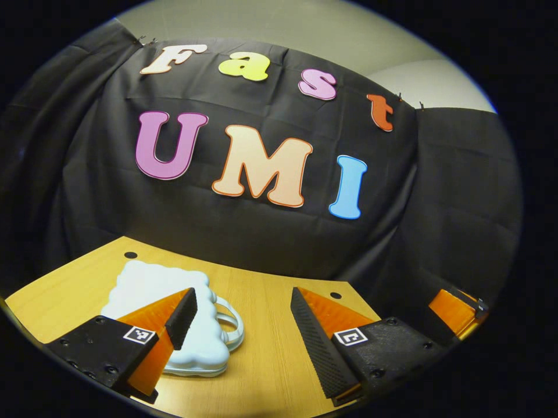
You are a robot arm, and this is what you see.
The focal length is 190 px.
Report the point-to-point distance between the wooden table seen at (x=264, y=325) and the spot at (x=160, y=233). Report lengths in centimeters. No need to be exact. Don't use digits.
Fifty-five centimetres

which one is more distant the wooden table seen at (x=264, y=325) or the spot at (x=100, y=200)
The spot at (x=100, y=200)

Compare the depth of the spot at (x=399, y=198) and the spot at (x=160, y=233). Which is farther?
The spot at (x=399, y=198)

Let me check the distance from the spot at (x=207, y=101) to the spot at (x=399, y=198). Report lengths in centimeters. No need to be exact. Don't use digits.
Ninety-eight centimetres

What is the distance between the spot at (x=100, y=200) and the spot at (x=342, y=117), measured point to point in centimeters? No need to be exact. Don't use digits.
One hundred fourteen centimetres

Measure how far the spot at (x=125, y=327) and the spot at (x=172, y=313) are from each other. Report lengths in centimeters. No need to be exact. Don't use digits.
Four centimetres

Where along the depth axis is the spot at (x=125, y=327), counting from the camera in centimeters? No need to be exact. Don't use digits.
Five centimetres

